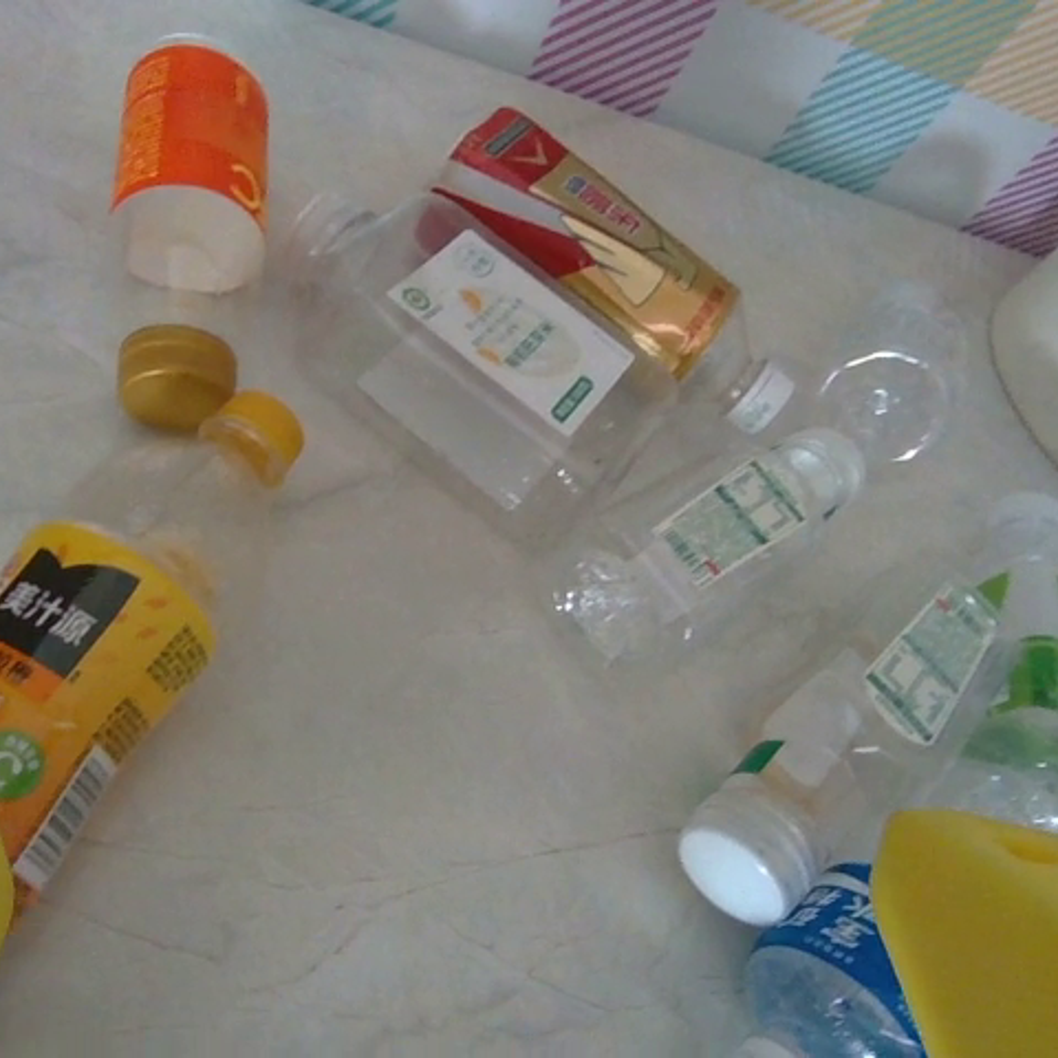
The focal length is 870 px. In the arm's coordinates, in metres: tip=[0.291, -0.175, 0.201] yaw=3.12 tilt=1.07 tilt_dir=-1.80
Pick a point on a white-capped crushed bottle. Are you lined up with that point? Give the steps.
White-capped crushed bottle: pixel (452, 347)
Spot straight below the gripper: (197, 1000)
Offset right in the picture ≈ 0.054 m
Offset up in the picture ≈ 0.207 m
Picture right, in the arm's axes = (cos(yaw), sin(yaw)) = (cos(3.12), sin(3.12)) = (-1.000, 0.022)
Picture up, in the arm's axes = (-sin(yaw), cos(yaw)) = (-0.022, -1.000)
Move = offset right × picture right + offset up × picture up = 0.054 × (-1.000, 0.022) + 0.207 × (-0.022, -1.000) = (-0.059, -0.206) m
Goal = tip + move = (0.291, -0.175) + (-0.059, -0.206) = (0.232, -0.381) m
Distance to move = √((-0.059)² + (-0.206)²) = 0.214 m
Lined up (within 0.02 m)? 0.214 ≥ 0.02, so no
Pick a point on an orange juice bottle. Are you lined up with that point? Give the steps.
Orange juice bottle: pixel (20, 717)
Spot straight below the gripper: (197, 1000)
Offset right in the picture ≈ -0.056 m
Offset up in the picture ≈ 0.053 m
Picture right, in the arm's axes = (cos(yaw), sin(yaw)) = (cos(3.12), sin(3.12)) = (-1.000, 0.022)
Picture up, in the arm's axes = (-sin(yaw), cos(yaw)) = (-0.022, -1.000)
Move = offset right × picture right + offset up × picture up = -0.056 × (-1.000, 0.022) + 0.053 × (-0.022, -1.000) = (0.055, -0.054) m
Goal = tip + move = (0.291, -0.175) + (0.055, -0.054) = (0.346, -0.229) m
Distance to move = √(0.055² + (-0.054)²) = 0.077 m
Lined up (within 0.02 m)? 0.077 ≥ 0.02, so no
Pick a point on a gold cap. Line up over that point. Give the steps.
Gold cap: pixel (177, 373)
Spot straight below the gripper: (197, 1000)
Offset right in the picture ≈ -0.038 m
Offset up in the picture ≈ 0.178 m
Picture right, in the arm's axes = (cos(yaw), sin(yaw)) = (cos(3.12), sin(3.12)) = (-1.000, 0.022)
Picture up, in the arm's axes = (-sin(yaw), cos(yaw)) = (-0.022, -1.000)
Move = offset right × picture right + offset up × picture up = -0.038 × (-1.000, 0.022) + 0.178 × (-0.022, -1.000) = (0.034, -0.179) m
Goal = tip + move = (0.291, -0.175) + (0.034, -0.179) = (0.325, -0.354) m
Distance to move = √(0.034² + (-0.179)²) = 0.182 m
Lined up to begin with (within 0.02 m)? 0.182 ≥ 0.02, so no
